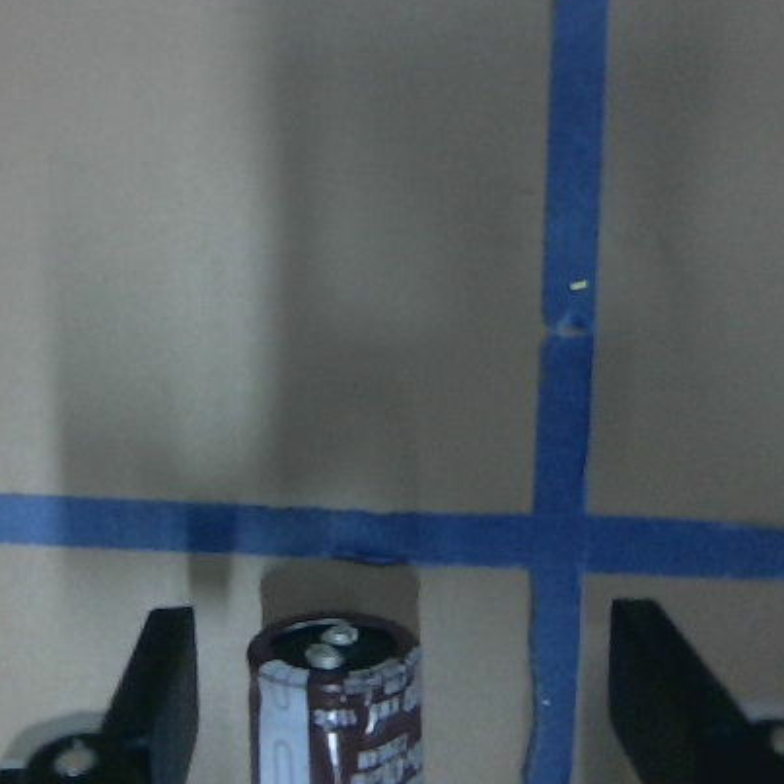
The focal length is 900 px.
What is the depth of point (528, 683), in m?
0.174
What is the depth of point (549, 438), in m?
0.171
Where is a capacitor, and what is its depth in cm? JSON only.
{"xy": [333, 699], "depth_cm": 14.5}
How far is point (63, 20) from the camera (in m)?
0.172
